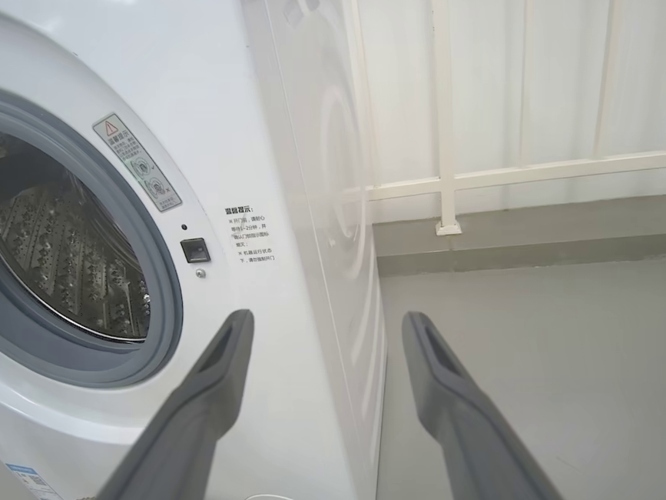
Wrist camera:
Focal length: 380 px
Question: Work out how far the surface at (563,278) is from the camera's viewpoint. In cm, please. No need to be exact.
Answer: Estimated at 93 cm.

Question: Estimate the real-world distance between the white railing at (517,168) and the surface at (468,231). In cm, please. No need to be exact.
Answer: Approximately 21 cm.

Question: Depth to the surface at (442,202), please. In cm, please. No need to be exact.
Answer: The camera is 106 cm from the surface at (442,202).

